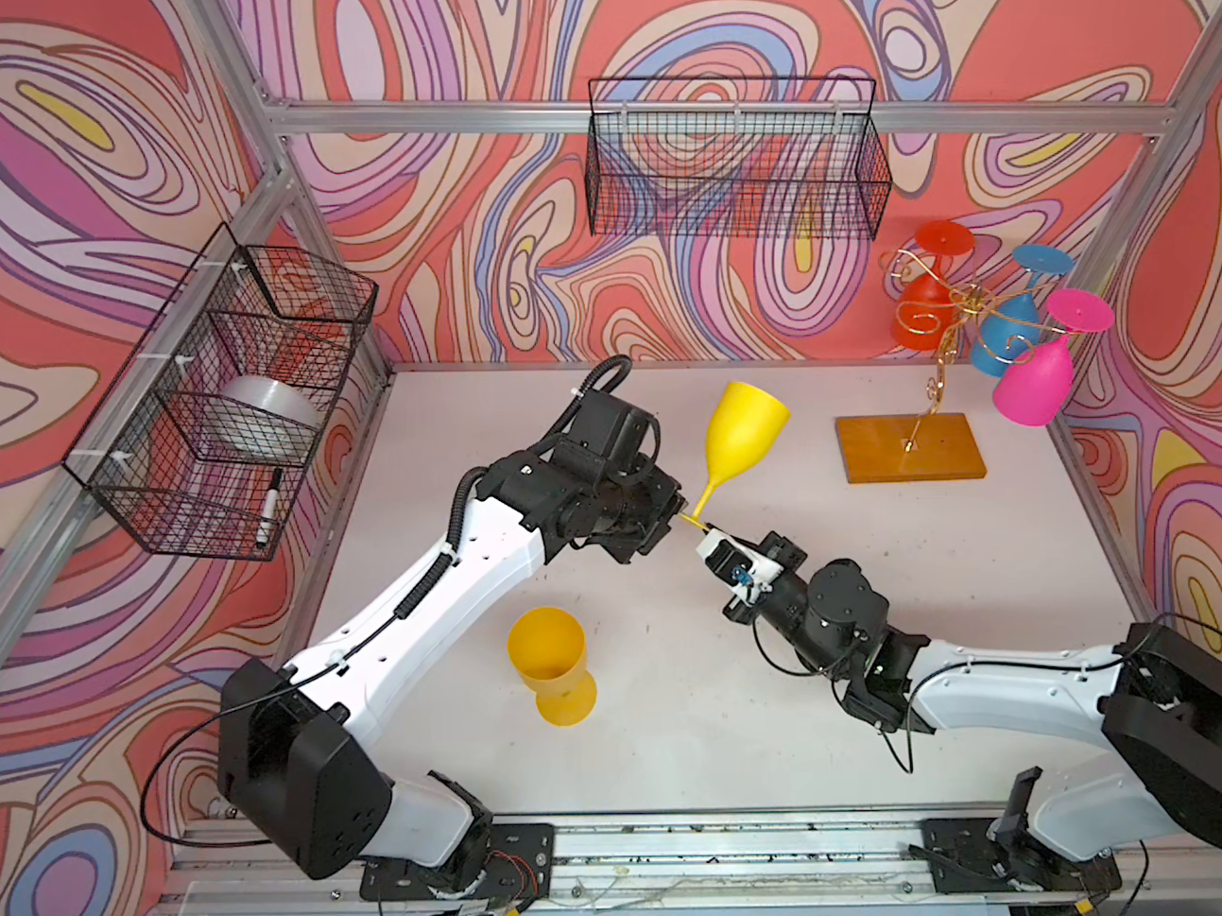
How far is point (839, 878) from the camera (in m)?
0.738
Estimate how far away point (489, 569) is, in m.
0.491
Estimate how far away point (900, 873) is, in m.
0.743
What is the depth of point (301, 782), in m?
0.397
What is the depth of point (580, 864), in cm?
75.8
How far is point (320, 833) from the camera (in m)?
0.409
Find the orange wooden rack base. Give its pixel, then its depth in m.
(916, 446), 1.106 m
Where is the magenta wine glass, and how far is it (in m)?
(1020, 396), 0.935 m
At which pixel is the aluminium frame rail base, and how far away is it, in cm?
(792, 889), 73.9 cm
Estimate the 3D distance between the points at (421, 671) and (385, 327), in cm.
88.2
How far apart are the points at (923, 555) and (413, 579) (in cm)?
75.6
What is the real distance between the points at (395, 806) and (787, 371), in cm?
94.0
